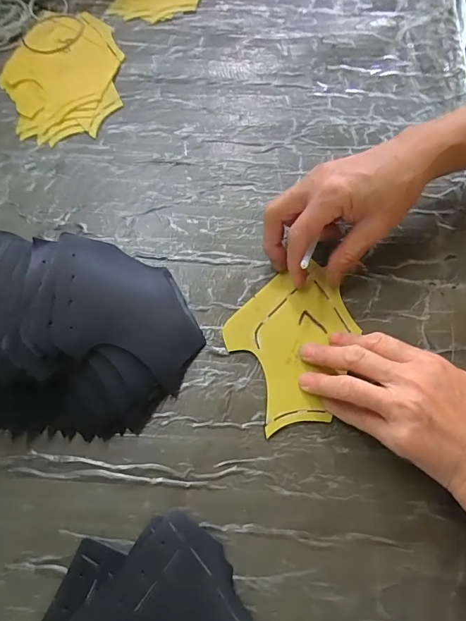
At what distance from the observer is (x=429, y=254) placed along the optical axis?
351 mm

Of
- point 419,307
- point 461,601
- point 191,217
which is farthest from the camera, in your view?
point 191,217

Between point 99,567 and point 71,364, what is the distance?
0.14m

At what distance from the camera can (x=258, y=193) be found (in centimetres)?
38.6

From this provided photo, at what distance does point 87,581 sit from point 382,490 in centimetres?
21.5

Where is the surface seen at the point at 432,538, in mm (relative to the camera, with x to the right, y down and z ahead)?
(140, 160, 274)

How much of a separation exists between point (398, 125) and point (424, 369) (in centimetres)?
25.8

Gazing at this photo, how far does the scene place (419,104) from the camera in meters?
0.41

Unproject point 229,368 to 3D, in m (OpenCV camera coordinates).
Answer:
(-0.003, 0.047, 0.329)

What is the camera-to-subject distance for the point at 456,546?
10.67 inches

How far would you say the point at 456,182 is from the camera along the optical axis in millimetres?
371

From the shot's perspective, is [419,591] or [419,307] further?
[419,307]

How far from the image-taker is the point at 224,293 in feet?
1.16

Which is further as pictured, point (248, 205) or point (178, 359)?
point (248, 205)

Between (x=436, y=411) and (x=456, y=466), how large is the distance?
0.115 ft

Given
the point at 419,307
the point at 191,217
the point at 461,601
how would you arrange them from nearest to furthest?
the point at 461,601, the point at 419,307, the point at 191,217

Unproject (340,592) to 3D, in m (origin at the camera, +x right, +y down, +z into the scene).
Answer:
(0.073, 0.192, 0.267)

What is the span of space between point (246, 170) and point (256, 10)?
205 millimetres

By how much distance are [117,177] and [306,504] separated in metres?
0.33

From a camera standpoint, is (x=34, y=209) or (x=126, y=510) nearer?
(x=126, y=510)

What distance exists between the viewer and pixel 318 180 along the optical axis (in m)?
0.31

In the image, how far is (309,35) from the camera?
44.8cm

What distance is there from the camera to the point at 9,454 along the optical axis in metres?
0.31
